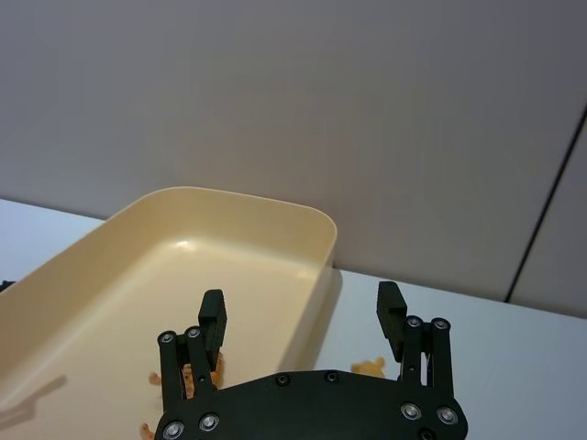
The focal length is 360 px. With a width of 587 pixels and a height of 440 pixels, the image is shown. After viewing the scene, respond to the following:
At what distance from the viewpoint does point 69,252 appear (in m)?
0.350

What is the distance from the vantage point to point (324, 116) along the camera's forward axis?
33.9 cm

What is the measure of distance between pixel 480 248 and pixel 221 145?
291 millimetres

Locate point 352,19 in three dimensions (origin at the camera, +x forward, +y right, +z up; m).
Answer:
(0.284, 0.048, 0.159)

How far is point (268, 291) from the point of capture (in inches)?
15.77

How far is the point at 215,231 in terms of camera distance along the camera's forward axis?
18.22 inches

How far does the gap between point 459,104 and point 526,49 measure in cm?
5.5

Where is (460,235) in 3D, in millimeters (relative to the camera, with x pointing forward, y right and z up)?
(358, 168, -15)

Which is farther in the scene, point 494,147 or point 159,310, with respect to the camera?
point 159,310

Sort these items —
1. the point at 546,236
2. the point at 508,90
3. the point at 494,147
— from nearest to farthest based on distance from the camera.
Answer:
the point at 508,90 → the point at 494,147 → the point at 546,236

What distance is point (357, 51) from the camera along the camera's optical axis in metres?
0.297

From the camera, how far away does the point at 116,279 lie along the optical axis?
0.407 m

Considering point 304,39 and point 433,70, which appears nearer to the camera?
point 433,70

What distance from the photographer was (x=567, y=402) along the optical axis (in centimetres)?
29.6

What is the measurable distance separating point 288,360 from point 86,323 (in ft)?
0.763

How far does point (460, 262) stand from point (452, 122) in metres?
0.153

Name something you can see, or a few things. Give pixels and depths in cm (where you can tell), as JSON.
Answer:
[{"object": "yellow animal toy", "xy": [371, 369]}, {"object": "cream-yellow storage box", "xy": [239, 196], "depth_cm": 42.6}]

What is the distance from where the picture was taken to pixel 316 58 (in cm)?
31.0
